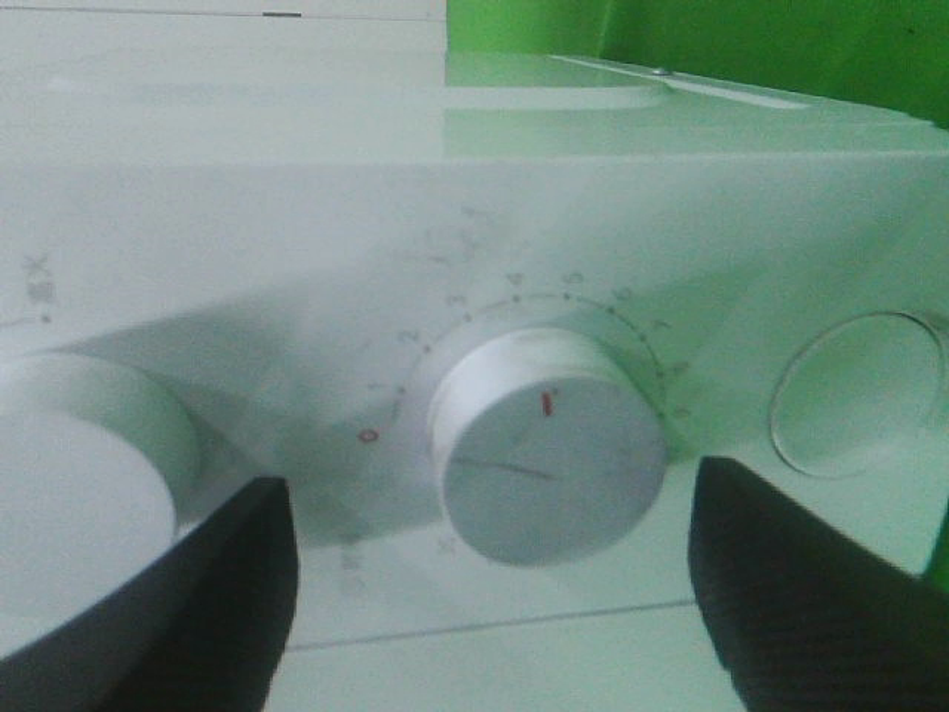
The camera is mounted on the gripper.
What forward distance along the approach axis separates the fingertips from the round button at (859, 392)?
1.5 cm along the approach axis.
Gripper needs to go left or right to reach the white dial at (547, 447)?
Confirmed: right.
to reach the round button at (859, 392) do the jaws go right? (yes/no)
Yes
